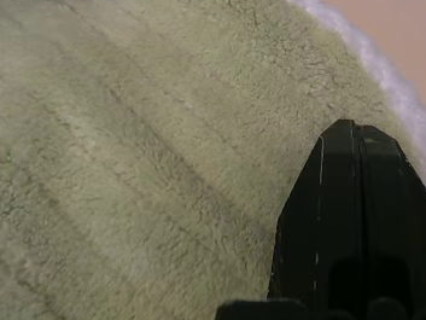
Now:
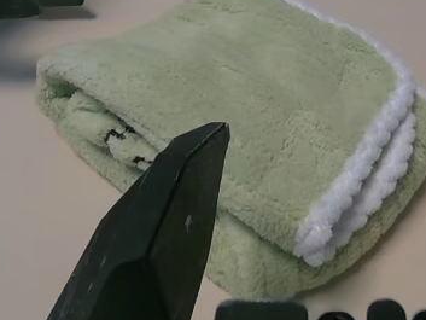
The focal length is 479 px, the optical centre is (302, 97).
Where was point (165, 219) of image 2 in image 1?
on the gripper
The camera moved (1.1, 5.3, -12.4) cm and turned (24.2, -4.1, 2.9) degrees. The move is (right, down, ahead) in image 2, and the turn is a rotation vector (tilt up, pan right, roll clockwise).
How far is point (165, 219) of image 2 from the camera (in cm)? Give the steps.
Same point in image 1: it moves with the camera, so can't triangulate
Estimated depth ≈ 8.4 cm
